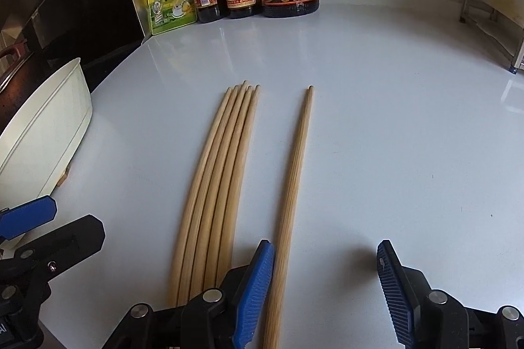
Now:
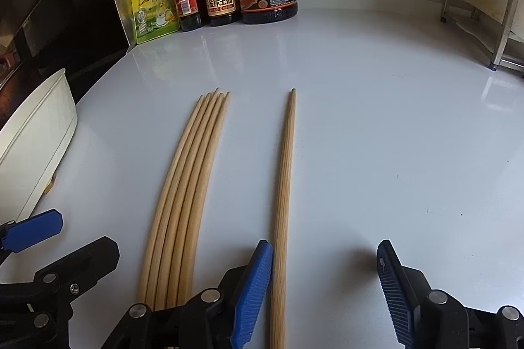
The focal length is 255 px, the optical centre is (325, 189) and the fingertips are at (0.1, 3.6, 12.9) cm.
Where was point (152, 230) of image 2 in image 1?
[183, 224]
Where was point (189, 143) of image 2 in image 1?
[220, 135]
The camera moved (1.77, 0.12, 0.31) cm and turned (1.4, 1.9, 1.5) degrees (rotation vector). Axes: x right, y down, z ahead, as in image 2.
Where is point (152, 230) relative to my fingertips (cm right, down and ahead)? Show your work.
In image 1: (183, 224)
Lens distortion: too large to triangulate
Depth ~ 13.0 cm
Right of the camera ~ -10.7 cm
Down from the camera ~ 2.5 cm
Offset = (right, down, depth) - fingertips = (-10.7, 2.5, 13.0) - (0.1, 3.6, 12.9) = (-10.8, -1.1, 0.1) cm
Would the fingertips close on that exact spot? no
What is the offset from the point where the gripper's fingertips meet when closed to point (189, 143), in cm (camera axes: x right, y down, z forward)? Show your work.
In image 1: (220, 135)
Lens distortion: too large to triangulate
Depth ~ 17.2 cm
Right of the camera ~ -10.3 cm
Down from the camera ~ -3.6 cm
Offset = (right, down, depth) - fingertips = (-10.3, -3.6, 17.2) - (0.1, 3.6, 12.9) = (-10.4, -7.2, 4.3) cm
Would the fingertips close on that exact spot? no
